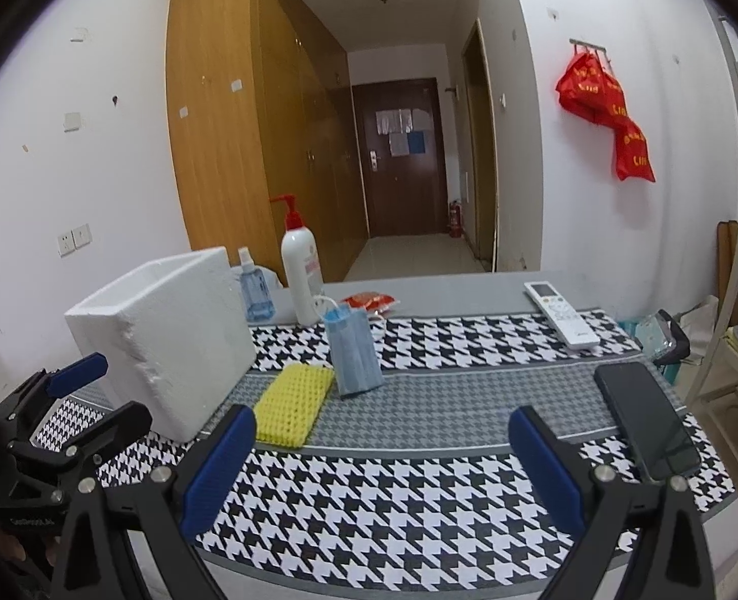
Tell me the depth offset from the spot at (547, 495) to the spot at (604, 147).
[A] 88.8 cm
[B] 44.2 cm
A
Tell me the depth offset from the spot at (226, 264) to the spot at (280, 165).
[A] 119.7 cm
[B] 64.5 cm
A
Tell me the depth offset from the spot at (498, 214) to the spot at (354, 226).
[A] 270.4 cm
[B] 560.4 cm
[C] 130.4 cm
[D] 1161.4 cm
C
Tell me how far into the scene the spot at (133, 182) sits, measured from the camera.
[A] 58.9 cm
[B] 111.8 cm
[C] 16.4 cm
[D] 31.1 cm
B
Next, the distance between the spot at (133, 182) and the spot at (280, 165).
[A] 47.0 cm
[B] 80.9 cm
B
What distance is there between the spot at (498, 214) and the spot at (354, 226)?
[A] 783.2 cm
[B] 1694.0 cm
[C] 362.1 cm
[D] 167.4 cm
D
